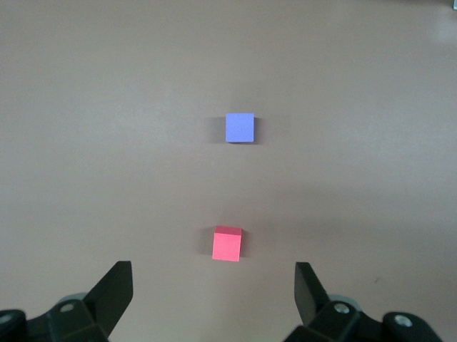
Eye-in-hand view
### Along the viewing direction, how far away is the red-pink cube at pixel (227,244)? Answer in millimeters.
624 mm

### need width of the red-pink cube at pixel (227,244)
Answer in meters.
0.063 m

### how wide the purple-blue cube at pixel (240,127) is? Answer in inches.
2.5 in

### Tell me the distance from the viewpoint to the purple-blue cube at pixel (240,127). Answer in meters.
0.597 m

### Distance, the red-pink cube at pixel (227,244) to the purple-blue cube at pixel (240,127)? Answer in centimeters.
26.2 cm

